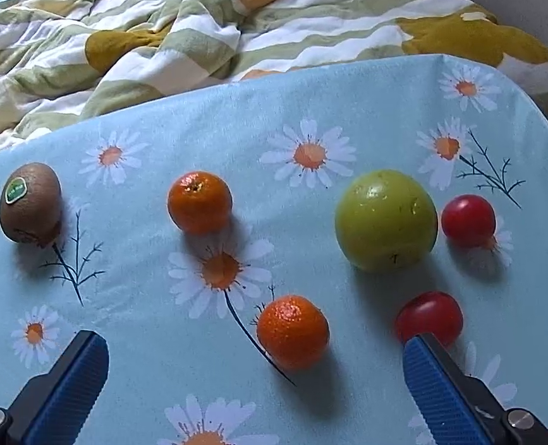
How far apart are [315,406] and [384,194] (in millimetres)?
109

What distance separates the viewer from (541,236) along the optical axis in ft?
0.688

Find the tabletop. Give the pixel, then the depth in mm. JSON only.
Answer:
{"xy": [378, 432], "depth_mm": 167}

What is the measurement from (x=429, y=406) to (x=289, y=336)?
0.080 metres

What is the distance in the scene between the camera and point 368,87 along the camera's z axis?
11.19 inches

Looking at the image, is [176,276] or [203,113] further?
[203,113]

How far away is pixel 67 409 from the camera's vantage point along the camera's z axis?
0.264 ft

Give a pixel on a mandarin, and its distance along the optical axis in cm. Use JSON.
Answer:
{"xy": [293, 332], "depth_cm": 16.5}

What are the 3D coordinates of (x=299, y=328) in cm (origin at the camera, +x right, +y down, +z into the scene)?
(1.1, 4.6, 16.6)

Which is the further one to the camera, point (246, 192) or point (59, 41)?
point (59, 41)

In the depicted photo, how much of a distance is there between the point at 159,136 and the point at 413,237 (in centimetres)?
19.5

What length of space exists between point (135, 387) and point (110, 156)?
0.170 metres

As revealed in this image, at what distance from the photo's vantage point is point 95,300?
0.214 meters

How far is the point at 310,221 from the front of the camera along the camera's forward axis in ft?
0.753

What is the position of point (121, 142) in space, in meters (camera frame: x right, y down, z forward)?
(-0.115, -0.061, 0.276)

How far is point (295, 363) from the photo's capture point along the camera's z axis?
168 mm

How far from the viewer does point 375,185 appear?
183 mm

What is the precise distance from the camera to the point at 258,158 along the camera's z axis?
256mm

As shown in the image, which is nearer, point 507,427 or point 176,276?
point 507,427
